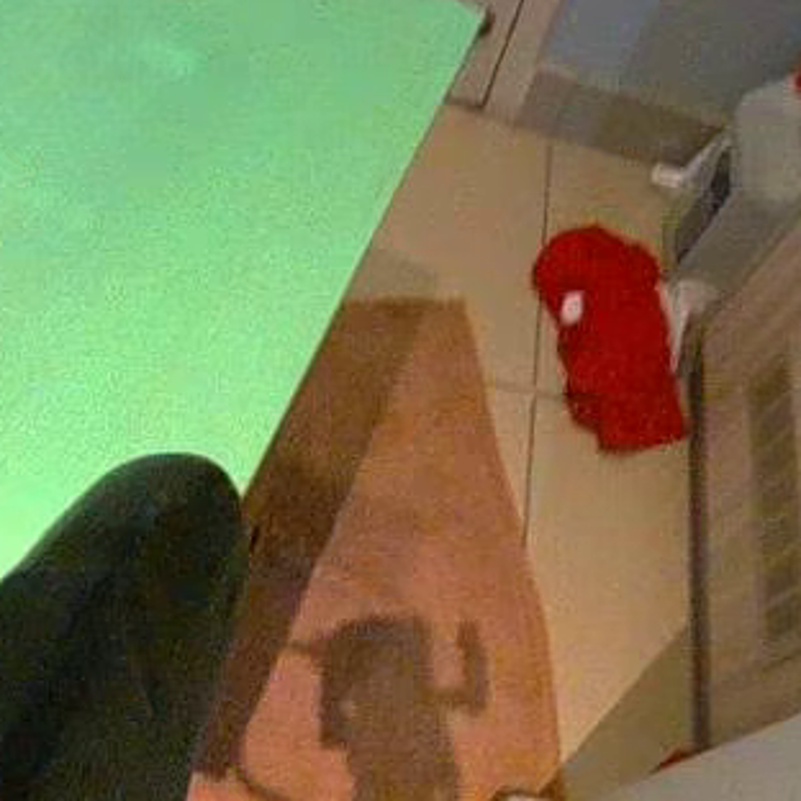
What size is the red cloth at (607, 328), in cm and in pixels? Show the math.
True size ≈ 24.4 cm
Opposite edges: (585, 226), (634, 447)
Size in the image = √((634 - 585)² + (447 - 226)²) = 226 px
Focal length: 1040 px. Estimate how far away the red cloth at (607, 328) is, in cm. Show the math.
Depth = focal length × true size / size in the image = 1040 × 24.4 / 226 = 112.3 cm
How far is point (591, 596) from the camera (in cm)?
96.1
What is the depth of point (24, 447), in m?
0.345
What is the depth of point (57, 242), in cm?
38.8
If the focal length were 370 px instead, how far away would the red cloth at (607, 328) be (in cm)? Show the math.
Depth = focal length × true size / size in the image = 370 × 24.4 / 226 = 39.9 cm
